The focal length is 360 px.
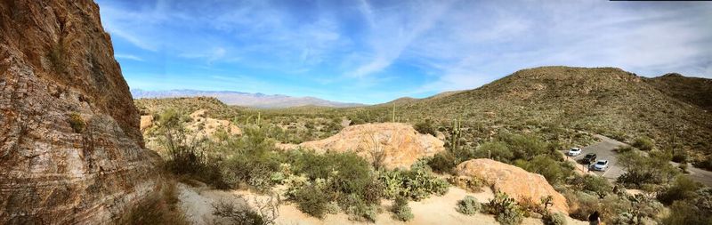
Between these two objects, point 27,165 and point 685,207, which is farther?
point 685,207

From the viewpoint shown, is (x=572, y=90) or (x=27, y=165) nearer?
(x=27, y=165)

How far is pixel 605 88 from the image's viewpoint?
196ft

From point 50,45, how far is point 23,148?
1740 mm

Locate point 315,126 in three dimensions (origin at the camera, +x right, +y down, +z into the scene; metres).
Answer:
(-4.35, 1.53, 38.59)

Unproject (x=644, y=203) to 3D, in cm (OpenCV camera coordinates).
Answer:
(1126, 354, 1400)

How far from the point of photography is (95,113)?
5.02 metres

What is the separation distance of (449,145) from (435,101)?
4875 cm

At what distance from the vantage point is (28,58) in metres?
4.20

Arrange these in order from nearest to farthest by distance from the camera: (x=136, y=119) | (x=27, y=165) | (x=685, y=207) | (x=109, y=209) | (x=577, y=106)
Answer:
(x=27, y=165) → (x=109, y=209) → (x=136, y=119) → (x=685, y=207) → (x=577, y=106)

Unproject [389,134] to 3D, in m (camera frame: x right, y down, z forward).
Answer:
(1.57, 1.05, 16.91)

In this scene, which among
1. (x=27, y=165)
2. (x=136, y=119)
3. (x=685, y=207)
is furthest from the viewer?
(x=685, y=207)

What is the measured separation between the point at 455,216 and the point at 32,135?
10.0 m

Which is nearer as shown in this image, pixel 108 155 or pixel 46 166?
pixel 46 166

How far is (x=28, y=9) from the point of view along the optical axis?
14.6ft

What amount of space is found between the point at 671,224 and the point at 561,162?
646 inches

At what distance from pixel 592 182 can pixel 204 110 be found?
1439 inches

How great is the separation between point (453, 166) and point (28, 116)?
14.6 meters

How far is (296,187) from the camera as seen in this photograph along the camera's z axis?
1105cm

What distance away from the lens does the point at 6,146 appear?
3.47m

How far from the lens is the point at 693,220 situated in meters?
10.4

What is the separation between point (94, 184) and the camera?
172 inches

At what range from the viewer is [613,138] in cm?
4194
